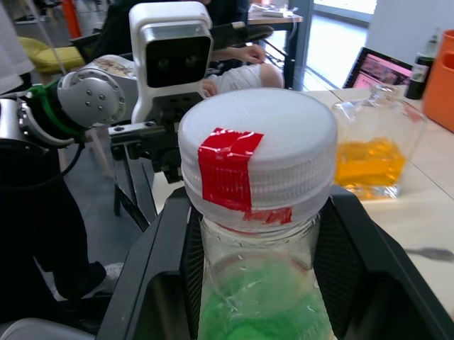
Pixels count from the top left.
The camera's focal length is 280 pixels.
Input: If this image were mirrored left-to-right, would the white cap seen at (292, 162) then be to the right or left of the bottle seen at (424, 58)?
Output: right
Input: To get the white cap seen at (292, 162) sliding away from the bottle seen at (424, 58), which side of it do I hit, left or right, camera view?
Output: right
